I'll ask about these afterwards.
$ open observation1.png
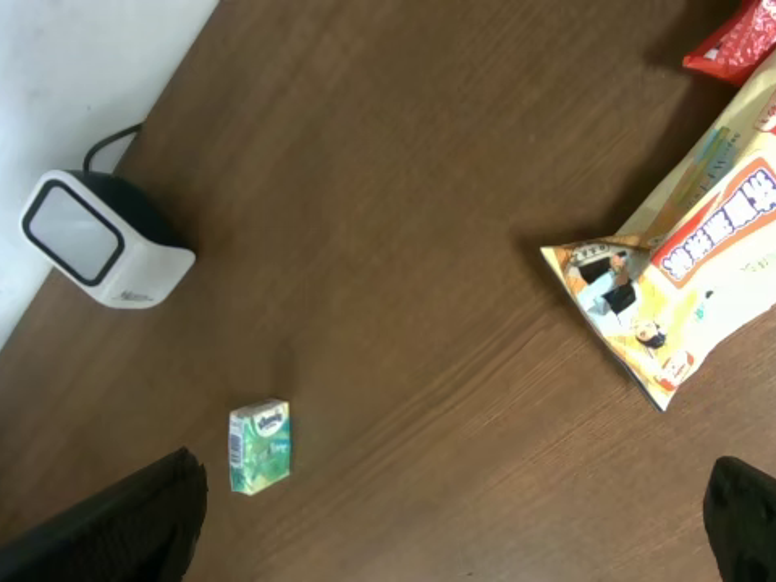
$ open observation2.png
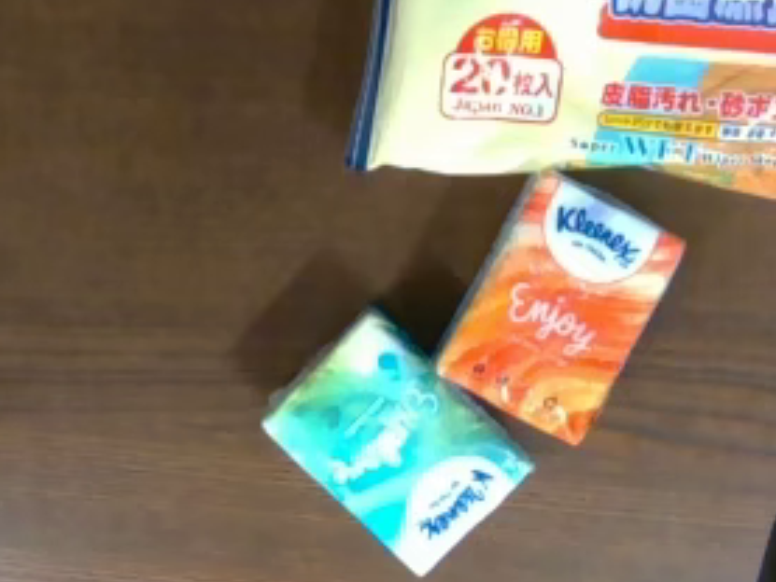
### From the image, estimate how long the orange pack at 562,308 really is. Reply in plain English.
It comes to about 75 mm.

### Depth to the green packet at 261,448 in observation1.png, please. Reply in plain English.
473 mm, roughly.

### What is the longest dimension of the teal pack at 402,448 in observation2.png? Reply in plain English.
73 mm, roughly.

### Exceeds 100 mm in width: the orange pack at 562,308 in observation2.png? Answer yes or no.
no

